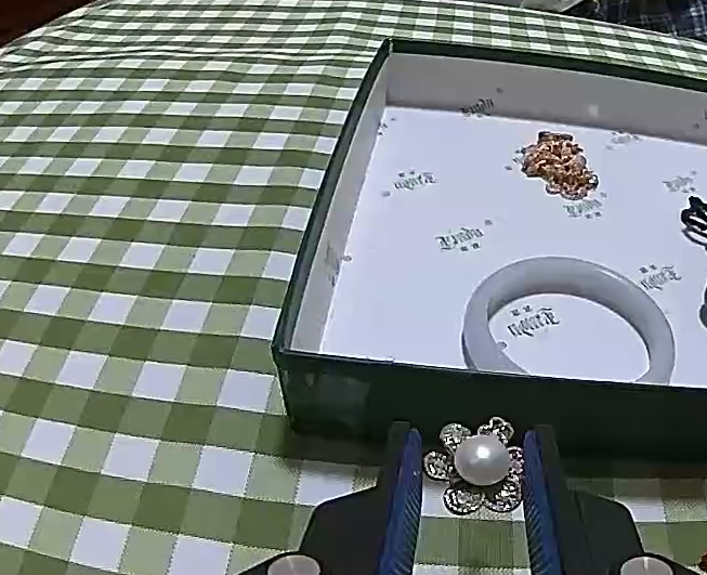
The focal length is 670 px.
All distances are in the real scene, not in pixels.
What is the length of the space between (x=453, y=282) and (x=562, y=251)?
0.048 m

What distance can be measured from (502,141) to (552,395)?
180mm

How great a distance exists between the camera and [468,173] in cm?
28.6

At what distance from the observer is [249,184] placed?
281 millimetres

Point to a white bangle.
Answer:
[570, 329]

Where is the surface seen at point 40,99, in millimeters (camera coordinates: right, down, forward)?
(-188, -107, 353)

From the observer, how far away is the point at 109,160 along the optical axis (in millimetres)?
300

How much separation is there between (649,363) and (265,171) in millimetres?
178

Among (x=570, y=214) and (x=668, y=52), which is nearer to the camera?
(x=570, y=214)

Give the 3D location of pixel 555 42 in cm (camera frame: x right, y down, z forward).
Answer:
(14.6, -18.4, 45.9)

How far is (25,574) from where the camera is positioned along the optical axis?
15.2 centimetres

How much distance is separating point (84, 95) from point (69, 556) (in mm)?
274

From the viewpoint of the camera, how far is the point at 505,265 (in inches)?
8.90

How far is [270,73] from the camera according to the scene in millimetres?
369

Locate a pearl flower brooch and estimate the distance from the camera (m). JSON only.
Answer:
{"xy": [475, 467], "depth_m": 0.124}

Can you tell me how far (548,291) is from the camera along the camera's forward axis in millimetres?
228

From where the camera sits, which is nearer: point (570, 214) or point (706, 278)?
point (706, 278)

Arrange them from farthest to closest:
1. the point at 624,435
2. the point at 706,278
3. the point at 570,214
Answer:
the point at 570,214, the point at 706,278, the point at 624,435

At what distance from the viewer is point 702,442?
16.5cm

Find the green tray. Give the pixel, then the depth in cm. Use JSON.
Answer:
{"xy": [690, 417], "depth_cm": 15.7}

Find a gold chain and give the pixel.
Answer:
(558,165)
